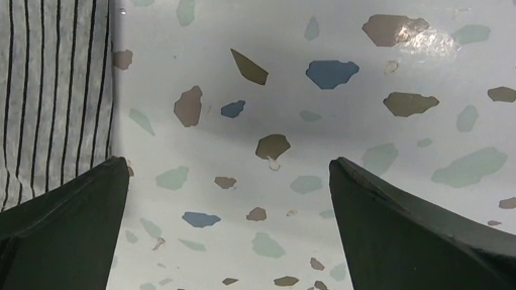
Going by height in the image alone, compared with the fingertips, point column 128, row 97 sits higher.
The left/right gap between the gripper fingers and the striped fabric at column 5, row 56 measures 9.4 cm left.
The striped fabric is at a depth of 16.7 cm.
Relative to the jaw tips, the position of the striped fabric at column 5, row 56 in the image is higher.
